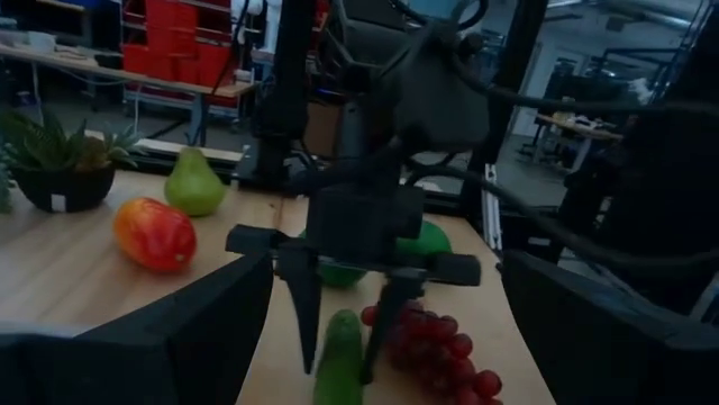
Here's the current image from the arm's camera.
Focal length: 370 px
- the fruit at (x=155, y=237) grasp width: 6cm
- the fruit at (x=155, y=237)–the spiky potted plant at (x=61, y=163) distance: 17cm
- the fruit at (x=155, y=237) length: 9cm
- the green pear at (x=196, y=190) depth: 47cm
